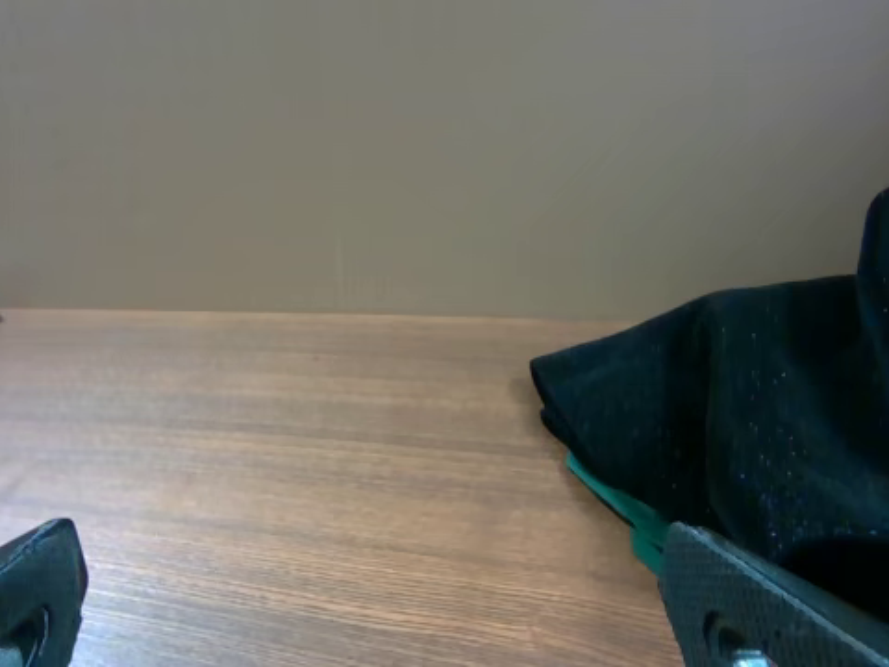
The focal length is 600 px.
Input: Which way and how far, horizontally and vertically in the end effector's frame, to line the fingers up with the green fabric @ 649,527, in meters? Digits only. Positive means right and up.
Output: 0.145, -0.166
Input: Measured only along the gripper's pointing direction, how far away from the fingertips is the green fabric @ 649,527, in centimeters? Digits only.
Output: 18.8
